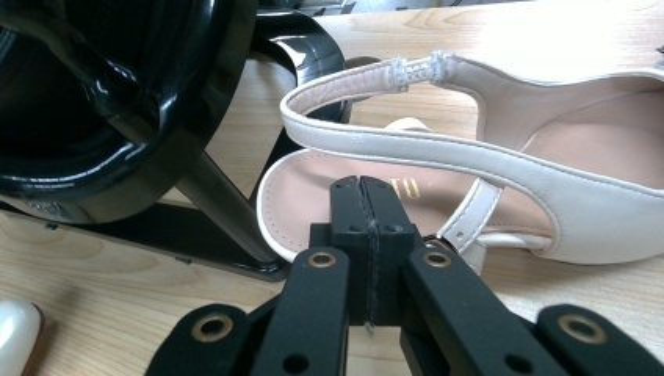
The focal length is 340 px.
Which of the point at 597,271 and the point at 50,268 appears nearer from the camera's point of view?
the point at 597,271

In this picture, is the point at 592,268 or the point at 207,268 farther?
the point at 207,268

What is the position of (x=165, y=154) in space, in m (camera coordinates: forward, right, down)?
(0.101, -0.050, -0.010)

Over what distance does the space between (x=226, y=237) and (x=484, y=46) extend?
21.3cm

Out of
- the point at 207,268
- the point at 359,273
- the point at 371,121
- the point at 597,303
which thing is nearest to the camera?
the point at 359,273

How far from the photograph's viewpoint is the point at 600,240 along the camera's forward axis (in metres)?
0.11

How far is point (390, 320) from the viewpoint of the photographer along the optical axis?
0.08m

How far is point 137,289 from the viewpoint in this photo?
20.1 cm

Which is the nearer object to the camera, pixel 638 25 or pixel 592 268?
pixel 592 268

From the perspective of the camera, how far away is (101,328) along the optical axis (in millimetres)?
193

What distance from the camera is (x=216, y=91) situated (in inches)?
4.06

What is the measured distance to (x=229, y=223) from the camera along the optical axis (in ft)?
0.46

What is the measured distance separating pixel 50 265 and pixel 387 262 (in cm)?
25.7

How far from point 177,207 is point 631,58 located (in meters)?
0.29

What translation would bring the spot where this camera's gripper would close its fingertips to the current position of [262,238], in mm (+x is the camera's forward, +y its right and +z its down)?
(47, -41, 17)

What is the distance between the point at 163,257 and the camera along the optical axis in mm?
209

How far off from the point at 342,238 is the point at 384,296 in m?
0.02

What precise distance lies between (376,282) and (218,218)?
3.17 inches

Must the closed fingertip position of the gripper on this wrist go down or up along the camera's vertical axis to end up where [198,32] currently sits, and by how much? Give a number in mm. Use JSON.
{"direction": "up", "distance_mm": 52}

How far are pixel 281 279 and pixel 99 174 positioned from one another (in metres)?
0.10

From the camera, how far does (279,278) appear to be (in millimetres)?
177

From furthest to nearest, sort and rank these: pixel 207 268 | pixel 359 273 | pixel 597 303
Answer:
pixel 207 268, pixel 597 303, pixel 359 273

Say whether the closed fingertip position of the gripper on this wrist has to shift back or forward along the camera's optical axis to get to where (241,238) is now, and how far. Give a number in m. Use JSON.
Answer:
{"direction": "forward", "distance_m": 0.039}

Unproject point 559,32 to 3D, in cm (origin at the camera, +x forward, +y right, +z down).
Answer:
(22.5, 15.2, -10.3)

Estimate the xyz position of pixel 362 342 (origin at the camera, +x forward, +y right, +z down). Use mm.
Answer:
(153, 14, 70)

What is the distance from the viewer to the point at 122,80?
8.8cm

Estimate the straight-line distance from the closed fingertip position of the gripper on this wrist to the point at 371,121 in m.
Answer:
0.12
